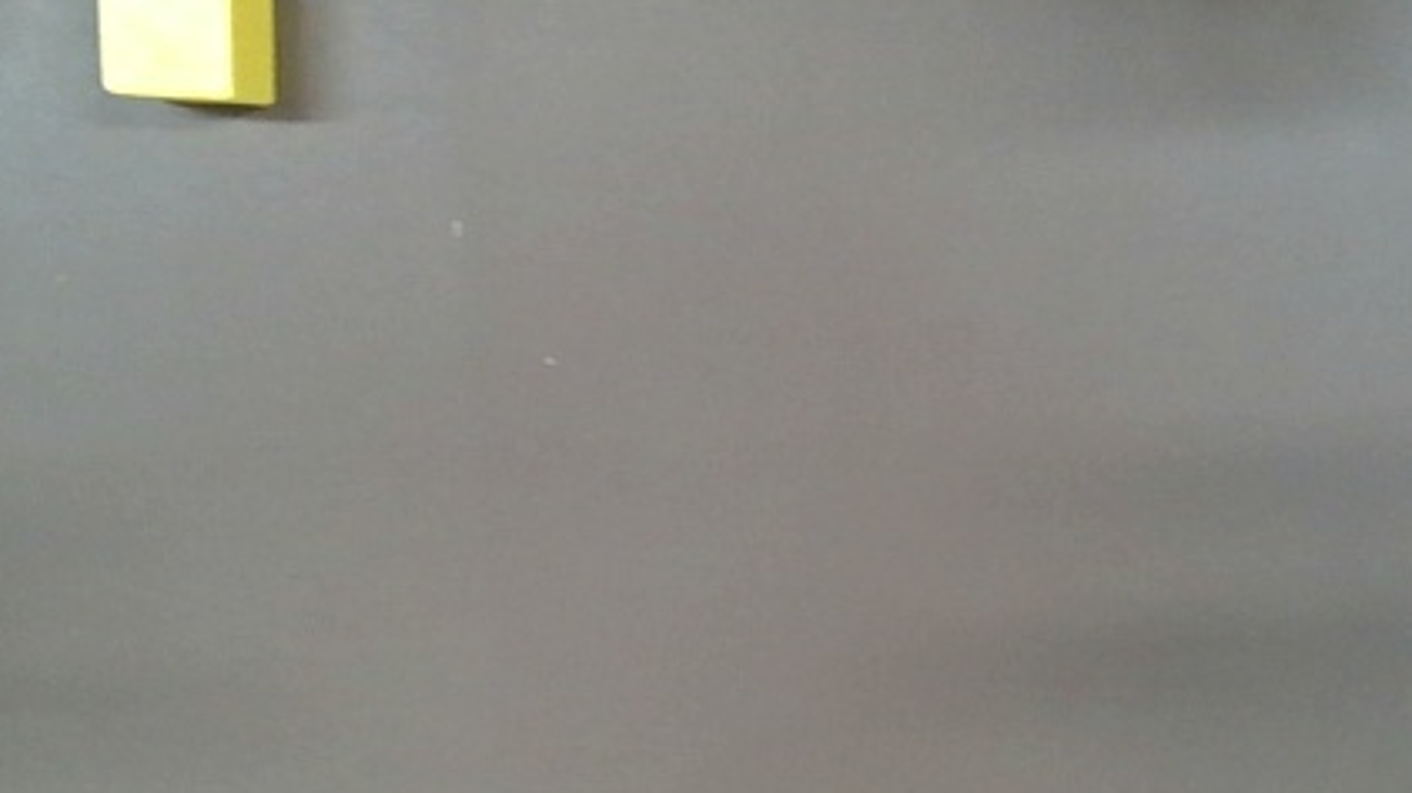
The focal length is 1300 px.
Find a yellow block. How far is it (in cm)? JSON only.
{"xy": [182, 25], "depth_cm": 47.9}
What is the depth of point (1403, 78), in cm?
52.3
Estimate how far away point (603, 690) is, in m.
0.590
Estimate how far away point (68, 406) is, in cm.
56.3
